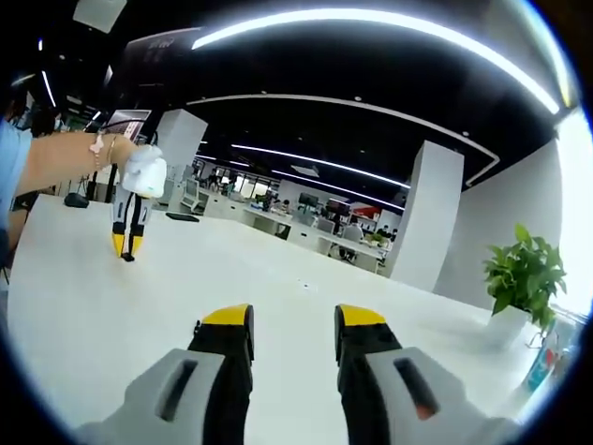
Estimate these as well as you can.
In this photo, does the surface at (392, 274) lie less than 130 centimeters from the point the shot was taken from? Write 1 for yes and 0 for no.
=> 0
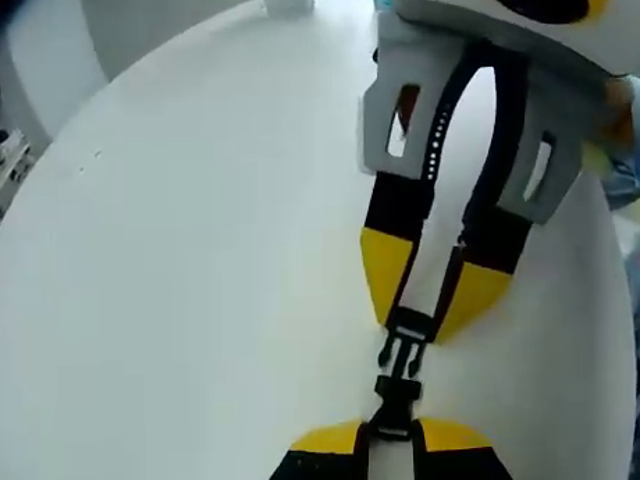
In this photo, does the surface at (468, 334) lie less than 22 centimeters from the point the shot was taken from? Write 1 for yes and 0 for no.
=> 1
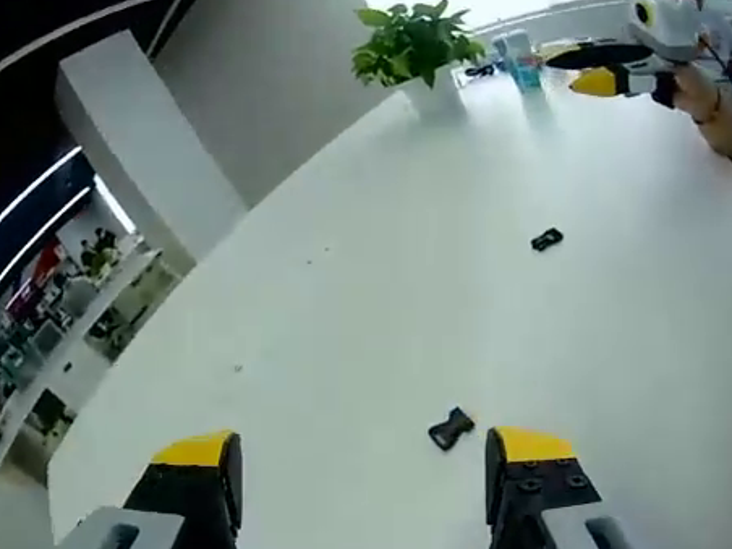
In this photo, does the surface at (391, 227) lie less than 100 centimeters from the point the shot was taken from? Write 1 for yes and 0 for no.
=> 1
